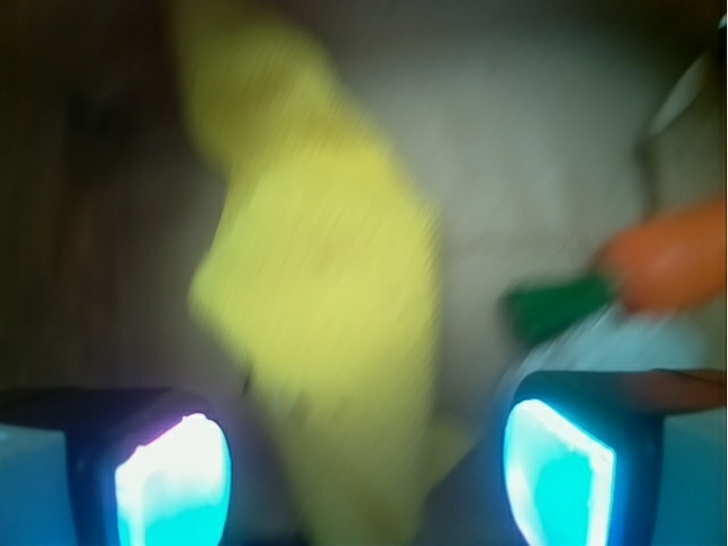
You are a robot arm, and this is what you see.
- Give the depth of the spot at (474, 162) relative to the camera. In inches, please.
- 5.4 in
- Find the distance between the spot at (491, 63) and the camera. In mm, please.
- 140 mm
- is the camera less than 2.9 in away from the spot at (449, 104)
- nope
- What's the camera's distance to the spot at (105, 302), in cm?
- 14.8 cm
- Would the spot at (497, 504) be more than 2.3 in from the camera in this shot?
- yep
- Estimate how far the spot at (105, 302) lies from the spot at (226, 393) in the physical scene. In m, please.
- 0.063 m
